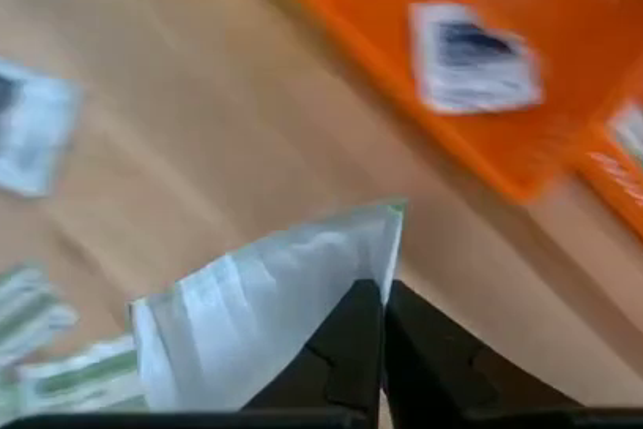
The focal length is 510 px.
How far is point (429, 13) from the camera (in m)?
0.231
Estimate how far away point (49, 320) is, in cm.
22.1
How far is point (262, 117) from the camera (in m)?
0.231
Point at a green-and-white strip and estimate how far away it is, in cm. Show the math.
Position in the image: (85, 384)
Opposite edges: (21, 392), (138, 372)
Size in pixels = sqrt((138 - 21)**2 + (392 - 372)**2) = 119 px
Actual size ~ 4.9 cm
Distance = focal length * actual size / size in pixels = 510 * 4.9 / 119 = 21.0 cm
